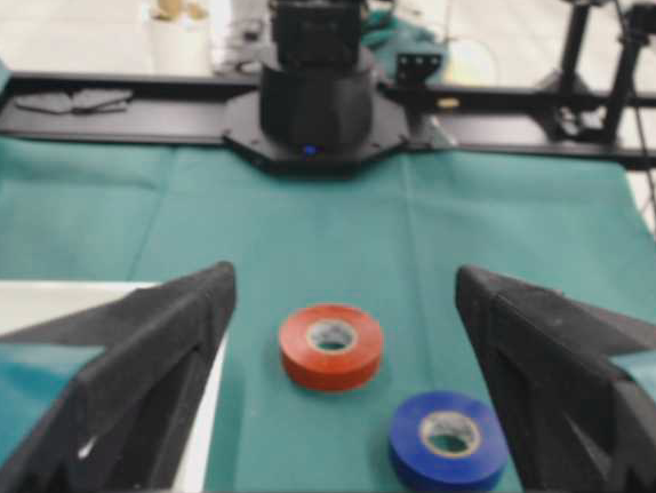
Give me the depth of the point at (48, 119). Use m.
Maybe 0.847 metres.
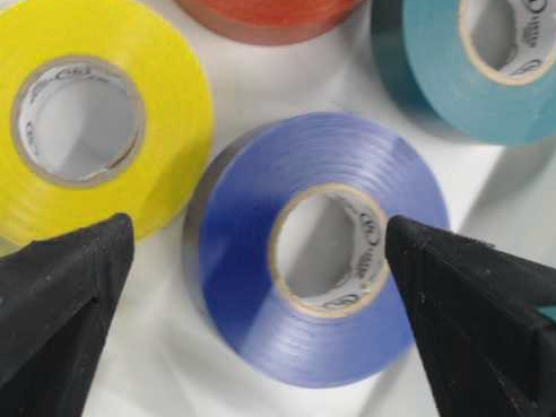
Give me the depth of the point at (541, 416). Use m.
Maybe 0.095 metres.
